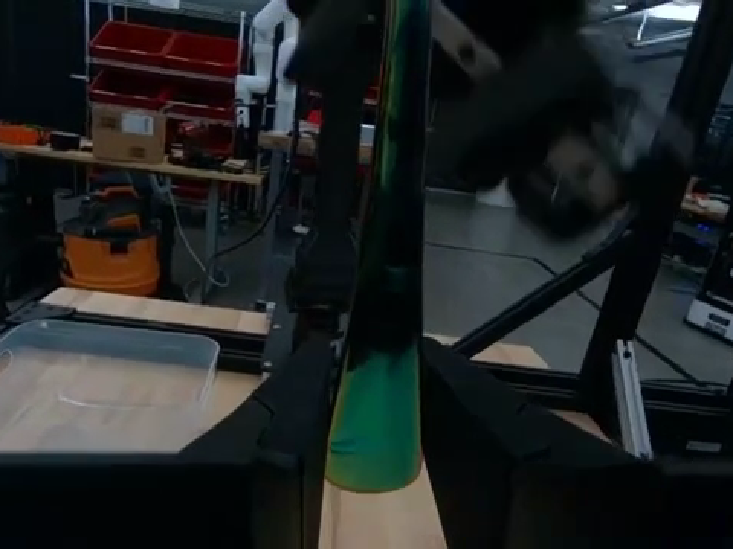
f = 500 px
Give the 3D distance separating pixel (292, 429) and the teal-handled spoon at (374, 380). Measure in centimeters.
Approximately 3 centimetres.
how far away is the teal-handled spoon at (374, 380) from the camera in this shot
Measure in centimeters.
Depth: 9 centimetres.
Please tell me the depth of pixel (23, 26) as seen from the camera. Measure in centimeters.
That's 358 centimetres.
